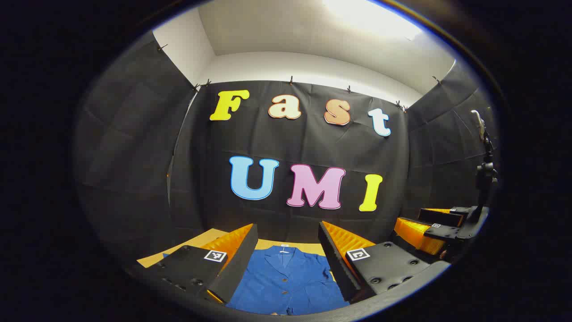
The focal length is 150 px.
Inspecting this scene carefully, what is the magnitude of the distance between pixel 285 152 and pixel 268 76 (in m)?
0.879

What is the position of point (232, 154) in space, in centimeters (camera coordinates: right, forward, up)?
(-37.1, 93.1, 8.9)

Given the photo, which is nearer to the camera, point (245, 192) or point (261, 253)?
point (261, 253)

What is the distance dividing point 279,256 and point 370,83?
185.4cm

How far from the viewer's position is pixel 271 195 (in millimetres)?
921

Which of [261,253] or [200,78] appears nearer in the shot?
[261,253]

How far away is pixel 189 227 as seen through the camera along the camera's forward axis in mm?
858

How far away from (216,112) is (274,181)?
74.7cm

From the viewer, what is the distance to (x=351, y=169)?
905 millimetres

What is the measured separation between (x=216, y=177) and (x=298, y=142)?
2.086 ft

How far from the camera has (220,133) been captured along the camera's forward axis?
0.936m

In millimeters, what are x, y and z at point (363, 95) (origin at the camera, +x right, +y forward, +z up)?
(644, 940, 665)

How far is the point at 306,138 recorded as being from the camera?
92.9 centimetres

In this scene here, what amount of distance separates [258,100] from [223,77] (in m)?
0.659

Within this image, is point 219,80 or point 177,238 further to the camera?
point 219,80

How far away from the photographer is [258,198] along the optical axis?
92.1 centimetres

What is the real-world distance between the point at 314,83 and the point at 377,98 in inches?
22.97

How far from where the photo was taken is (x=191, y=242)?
1.839ft

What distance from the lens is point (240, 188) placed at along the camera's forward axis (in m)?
0.923

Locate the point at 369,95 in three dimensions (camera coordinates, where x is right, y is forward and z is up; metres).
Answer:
(0.751, 0.992, 0.730)

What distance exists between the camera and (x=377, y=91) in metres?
1.047
